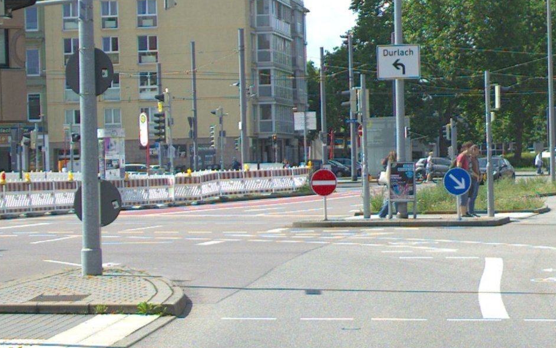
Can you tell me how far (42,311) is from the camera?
19.3 m

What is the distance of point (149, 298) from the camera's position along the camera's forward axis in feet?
65.2

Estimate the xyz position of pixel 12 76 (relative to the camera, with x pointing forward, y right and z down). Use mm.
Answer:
(69125, -9052, -3306)

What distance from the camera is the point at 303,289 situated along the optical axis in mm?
23496

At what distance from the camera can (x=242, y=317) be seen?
19199mm

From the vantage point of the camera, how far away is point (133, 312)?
19.2m

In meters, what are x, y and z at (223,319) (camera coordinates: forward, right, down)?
(19.05, -0.51, 1.36)

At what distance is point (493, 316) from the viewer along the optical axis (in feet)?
63.3

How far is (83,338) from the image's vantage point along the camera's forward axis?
16.8 metres

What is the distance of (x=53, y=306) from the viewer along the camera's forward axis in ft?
63.5

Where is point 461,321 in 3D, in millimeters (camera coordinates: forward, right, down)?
(18827, 1715, 1373)

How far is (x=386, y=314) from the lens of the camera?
64.4ft
